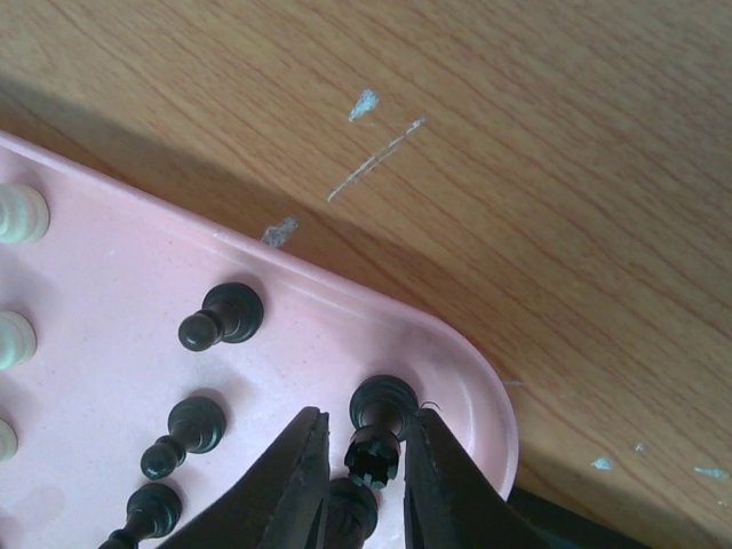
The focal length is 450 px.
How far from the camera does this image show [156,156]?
4.59 inches

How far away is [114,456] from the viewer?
133 mm

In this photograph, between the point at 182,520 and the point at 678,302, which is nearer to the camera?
the point at 678,302

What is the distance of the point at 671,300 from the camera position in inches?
4.01

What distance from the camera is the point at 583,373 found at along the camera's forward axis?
0.108 metres

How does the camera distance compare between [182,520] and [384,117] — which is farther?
[182,520]

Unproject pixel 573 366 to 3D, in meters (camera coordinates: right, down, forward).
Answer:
(0.050, 0.023, 0.108)

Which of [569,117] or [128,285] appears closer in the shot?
[569,117]

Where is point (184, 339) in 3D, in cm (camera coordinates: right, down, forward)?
(-3.9, 1.4, 9.6)

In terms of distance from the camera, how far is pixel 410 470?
0.267ft

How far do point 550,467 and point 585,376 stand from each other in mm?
26

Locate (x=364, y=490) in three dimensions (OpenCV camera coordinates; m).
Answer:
(-0.001, 0.058, 0.119)

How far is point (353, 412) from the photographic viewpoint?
11.2 centimetres

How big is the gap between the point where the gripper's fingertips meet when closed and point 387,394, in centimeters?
1.5

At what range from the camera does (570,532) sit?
10.5 centimetres

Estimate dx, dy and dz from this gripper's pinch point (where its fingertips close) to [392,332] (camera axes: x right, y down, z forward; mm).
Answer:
(5, -19, 16)

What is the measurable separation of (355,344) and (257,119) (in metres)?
0.061

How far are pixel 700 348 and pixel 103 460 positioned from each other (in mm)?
164

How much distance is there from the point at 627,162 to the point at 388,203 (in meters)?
0.054

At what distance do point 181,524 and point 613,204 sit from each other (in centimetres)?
14.7

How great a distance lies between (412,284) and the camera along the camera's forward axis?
0.365ft

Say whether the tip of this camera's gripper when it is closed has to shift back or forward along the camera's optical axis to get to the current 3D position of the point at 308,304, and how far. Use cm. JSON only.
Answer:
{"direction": "forward", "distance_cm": 1.9}

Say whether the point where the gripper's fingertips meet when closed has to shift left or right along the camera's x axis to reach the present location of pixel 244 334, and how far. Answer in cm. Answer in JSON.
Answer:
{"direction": "left", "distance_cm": 3.2}

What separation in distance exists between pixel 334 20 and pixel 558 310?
8.6 cm

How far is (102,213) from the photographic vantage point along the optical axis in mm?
119
